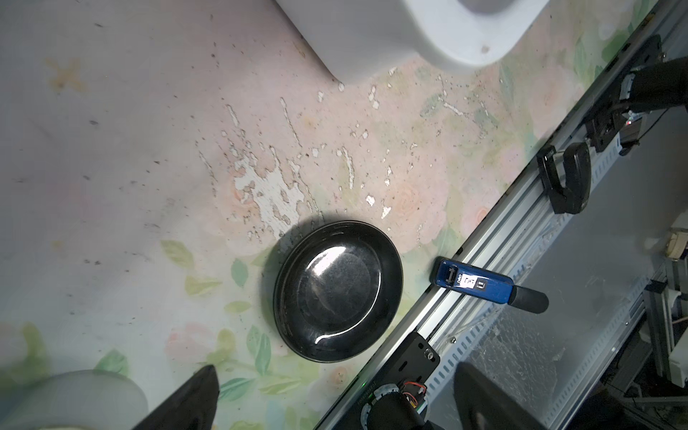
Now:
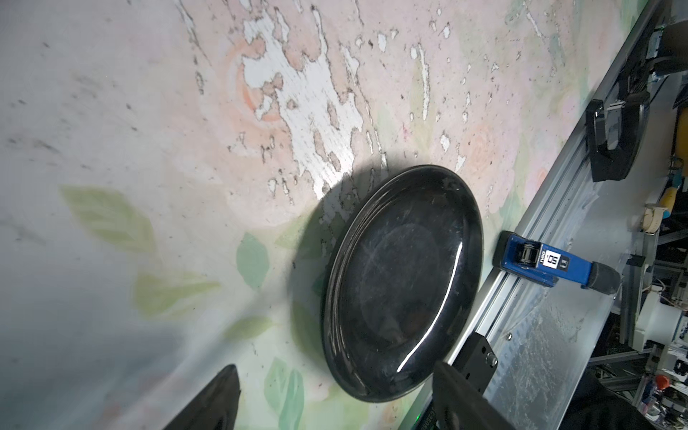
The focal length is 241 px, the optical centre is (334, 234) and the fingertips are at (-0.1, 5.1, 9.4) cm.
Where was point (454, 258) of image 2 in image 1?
[379, 276]
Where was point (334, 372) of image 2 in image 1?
[284, 339]
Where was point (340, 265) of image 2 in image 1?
[284, 278]
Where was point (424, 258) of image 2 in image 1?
[355, 274]
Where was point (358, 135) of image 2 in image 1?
[301, 204]
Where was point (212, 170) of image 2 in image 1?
[219, 229]
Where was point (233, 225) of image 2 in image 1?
[229, 254]
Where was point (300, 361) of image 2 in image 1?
[268, 329]
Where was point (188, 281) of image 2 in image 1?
[207, 280]
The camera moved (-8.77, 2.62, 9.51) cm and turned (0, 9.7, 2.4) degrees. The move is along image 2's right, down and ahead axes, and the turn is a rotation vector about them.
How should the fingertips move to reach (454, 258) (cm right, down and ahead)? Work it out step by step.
In image 1: (379, 276)
Lens distortion: small
With the camera's turn undone = (379, 276) rotated by (0, -9.7, -2.4) degrees = (339, 274)
Disparity in x = 339 − 454 = -115 px
Pixels from centre = 339 − 334 = 5 px
Depth = (focal length × move right − pixels from centre × move ahead) ÷ disparity = (241 × (-8.77) − 5 × 9.51) ÷ (-115) = (-2113.57 − 47.55) ÷ (-115) = -2161.12 ÷ (-115) = 18.8 cm
Right of the camera ≈ 9.4 cm
Down from the camera ≈ 1.7 cm
Offset = (right, down, depth) − fingertips = (9.4, 1.7, 18.8) − (-0.1, 5.1, 9.4) = (9.5, -3.4, 9.4) cm
Between the fingers? no
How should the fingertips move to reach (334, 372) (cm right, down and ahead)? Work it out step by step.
In image 1: (284, 339)
Lens distortion: small
With the camera's turn undone = (284, 339) rotated by (0, -9.7, -2.4) degrees = (244, 347)
Disparity in x = 244 − 334 = -90 px
Pixels from centre = 244 − 334 = -90 px
Depth = (focal length × move right − pixels from centre × move ahead) ÷ disparity = (241 × (-8.77) − (-90) × 9.51) ÷ (-90) = (-2113.57 − (-855.9)) ÷ (-90) = -1257.67 ÷ (-90) = 14.0 cm
Right of the camera ≈ 0.0 cm
Down from the camera ≈ 7.5 cm
Offset = (right, down, depth) − fingertips = (0.0, 7.5, 14.0) − (-0.1, 5.1, 9.4) = (0.1, 2.4, 4.6) cm
Between the fingers? no
